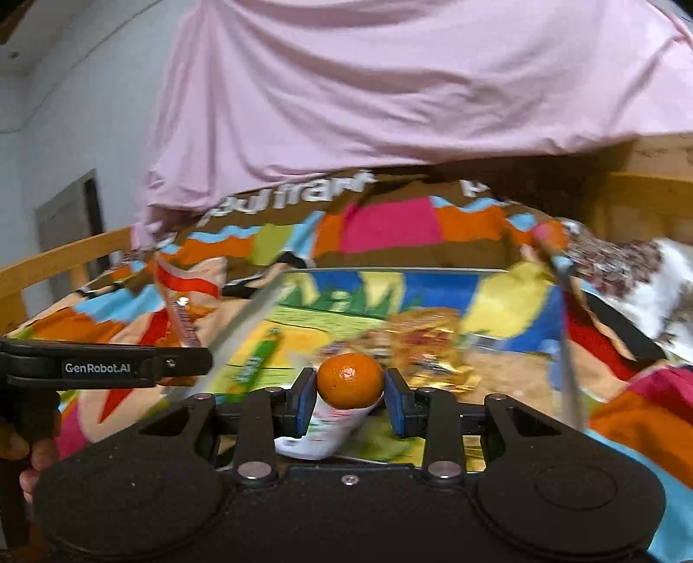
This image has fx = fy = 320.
the green stick seen at column 260, row 355 vs pixel column 350, row 295 farther: pixel column 350, row 295
pixel column 616, row 361 distance from lens (cm): 20
more distant: pixel column 274, row 240 or the small tangerine seen at column 350, row 380: pixel column 274, row 240
depth of pixel column 464, row 299 (cm): 36
pixel column 526, row 109 depth (cm): 42
